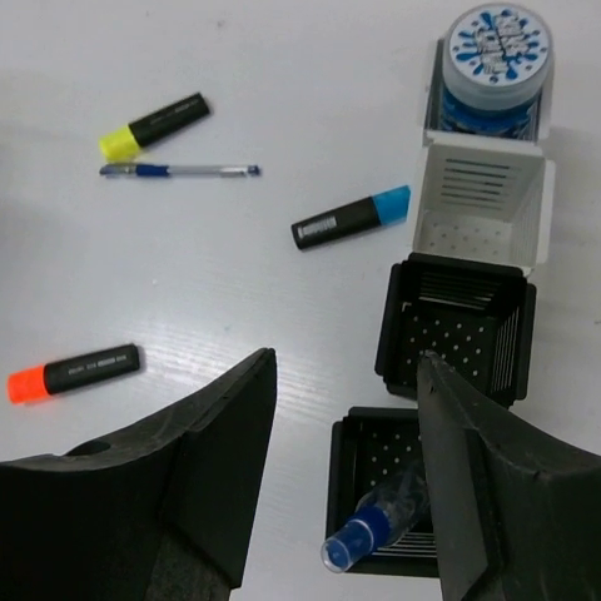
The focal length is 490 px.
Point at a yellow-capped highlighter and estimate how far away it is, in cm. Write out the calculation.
Pixel: (125, 143)
Opposite edges: (103, 154), (206, 101)
Apparent size = sqrt((206 - 103)**2 + (154 - 101)**2) = 116 px
Real size ~ 10.5 cm
Distance from the camera = focal length * real size / apparent size = 490 * 10.5 / 116 = 44.4 cm
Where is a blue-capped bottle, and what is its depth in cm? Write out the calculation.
Pixel: (391, 510)
Opposite edges: (361, 499), (395, 541)
Apparent size = sqrt((395 - 361)**2 + (541 - 499)**2) = 54 px
Real size ~ 2.9 cm
Distance from the camera = focal length * real size / apparent size = 490 * 2.9 / 54 = 26.3 cm
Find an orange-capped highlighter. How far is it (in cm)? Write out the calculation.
Pixel: (36, 382)
Opposite edges: (8, 391), (138, 353)
Apparent size = sqrt((138 - 8)**2 + (391 - 353)**2) = 135 px
Real size ~ 10.7 cm
Distance from the camera = focal length * real size / apparent size = 490 * 10.7 / 135 = 38.8 cm
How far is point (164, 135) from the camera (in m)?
0.455
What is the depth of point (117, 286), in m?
0.425
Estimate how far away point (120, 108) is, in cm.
47.4
